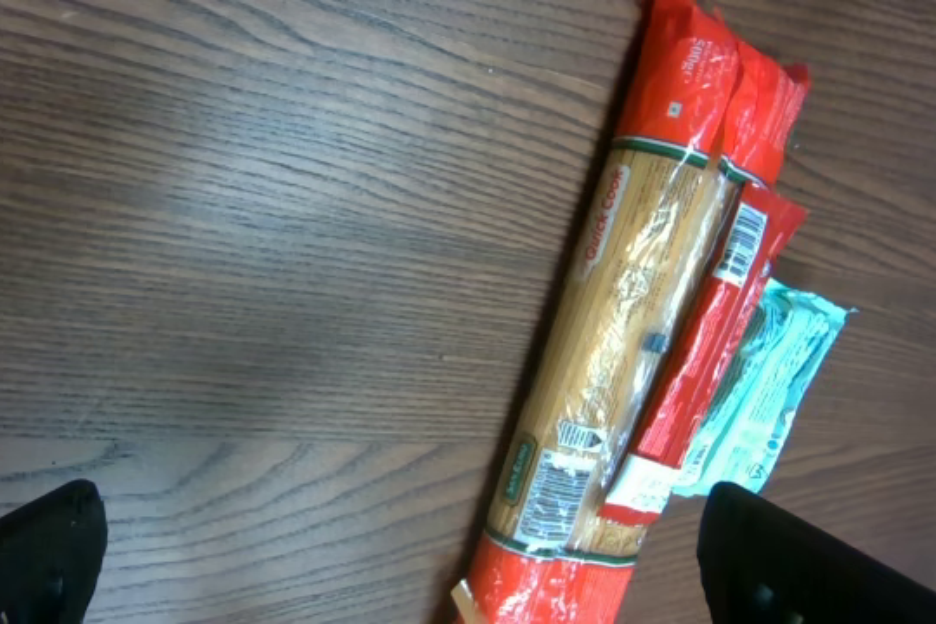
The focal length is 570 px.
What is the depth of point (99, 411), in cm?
19.7
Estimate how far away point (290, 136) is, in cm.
20.0
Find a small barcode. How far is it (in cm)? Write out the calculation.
Pixel: (747, 227)
Endpoints: (729, 281), (756, 209)
Size in the image = √((756 − 729)² + (281 − 209)²) = 77 px
Real size ≈ 3.2 cm
Depth = focal length × real size ÷ size in the image = 570 × 3.2 ÷ 77 = 23.7 cm
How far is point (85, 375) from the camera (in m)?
0.19
